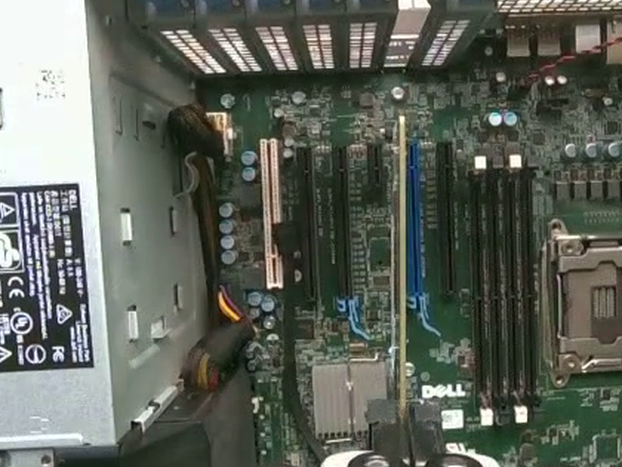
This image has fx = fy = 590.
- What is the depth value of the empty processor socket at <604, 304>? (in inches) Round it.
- 13 in
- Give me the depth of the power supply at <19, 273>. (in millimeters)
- 213 mm
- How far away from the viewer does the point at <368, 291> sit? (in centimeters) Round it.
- 35 cm
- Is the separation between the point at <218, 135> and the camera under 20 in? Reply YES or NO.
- YES
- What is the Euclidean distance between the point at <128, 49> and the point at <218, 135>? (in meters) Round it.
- 0.06 m
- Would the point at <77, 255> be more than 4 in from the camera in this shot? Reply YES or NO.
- YES
